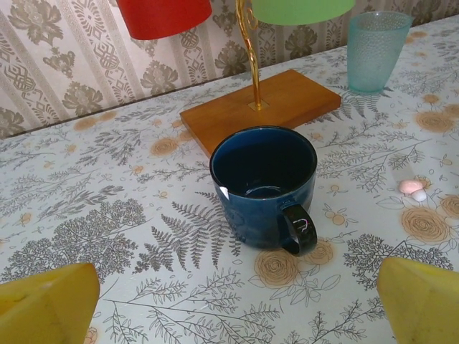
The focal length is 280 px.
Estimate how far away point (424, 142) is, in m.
0.340
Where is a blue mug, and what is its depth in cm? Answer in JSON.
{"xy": [263, 182], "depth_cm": 30.5}
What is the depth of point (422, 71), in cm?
45.3
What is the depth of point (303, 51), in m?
0.561
